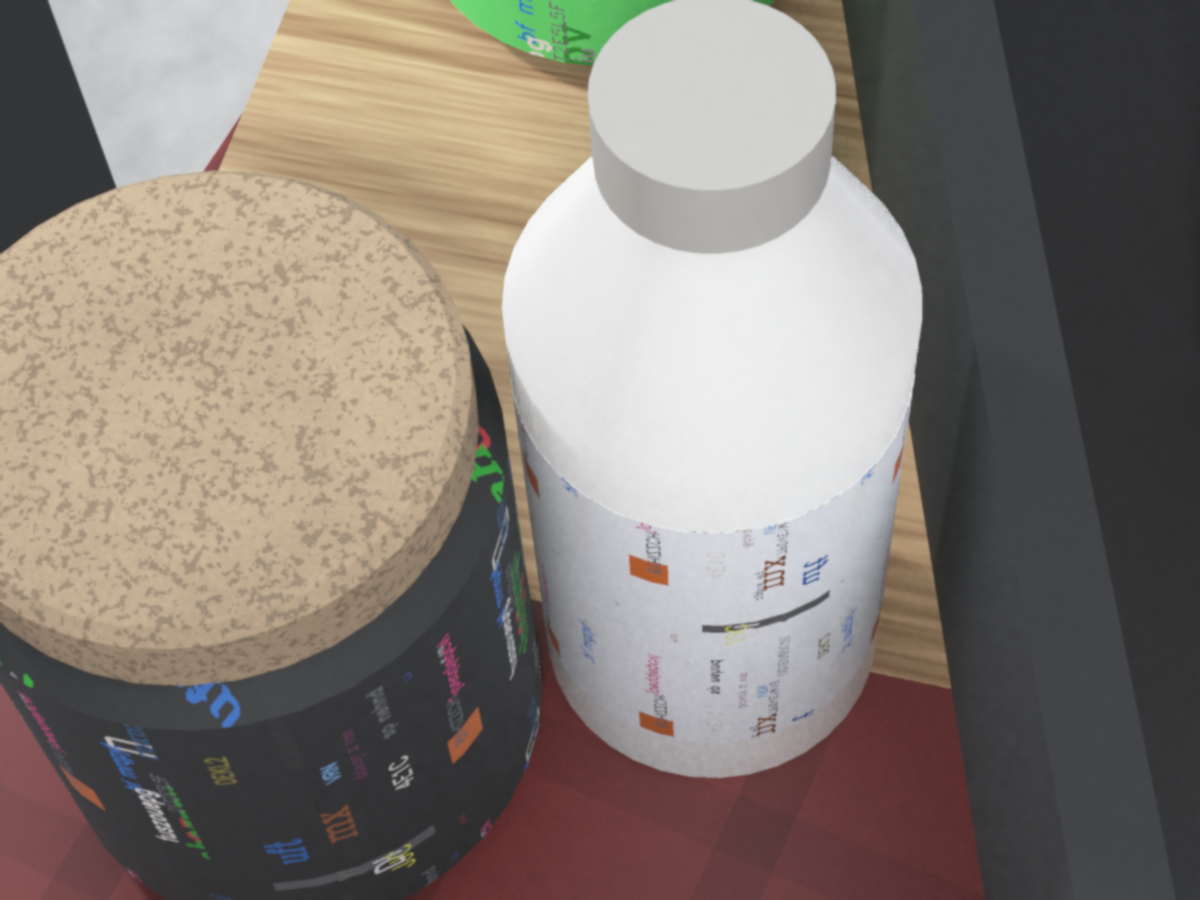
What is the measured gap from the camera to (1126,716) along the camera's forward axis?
313 millimetres

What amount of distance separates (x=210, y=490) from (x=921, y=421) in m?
0.152

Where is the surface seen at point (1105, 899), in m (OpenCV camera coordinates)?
(0.066, 0.058, 0.301)

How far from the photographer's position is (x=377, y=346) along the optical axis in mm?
312

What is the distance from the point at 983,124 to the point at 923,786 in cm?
11.1

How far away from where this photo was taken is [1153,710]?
39.1cm

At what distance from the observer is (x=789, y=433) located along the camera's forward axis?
0.302 metres

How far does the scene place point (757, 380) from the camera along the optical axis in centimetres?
29.7

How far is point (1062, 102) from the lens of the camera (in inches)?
18.02

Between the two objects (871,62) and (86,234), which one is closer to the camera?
(86,234)

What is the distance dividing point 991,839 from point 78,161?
2.470ft

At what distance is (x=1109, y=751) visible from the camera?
0.311 m

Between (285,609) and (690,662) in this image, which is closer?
(285,609)

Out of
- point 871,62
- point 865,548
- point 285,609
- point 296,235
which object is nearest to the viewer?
point 285,609

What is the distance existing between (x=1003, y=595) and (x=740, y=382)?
65 millimetres

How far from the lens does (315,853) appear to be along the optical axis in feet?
1.145

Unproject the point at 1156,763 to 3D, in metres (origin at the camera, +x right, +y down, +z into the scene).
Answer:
(0.093, 0.052, 0.386)

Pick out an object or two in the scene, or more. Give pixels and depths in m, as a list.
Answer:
- jar [259,542]: 0.298 m
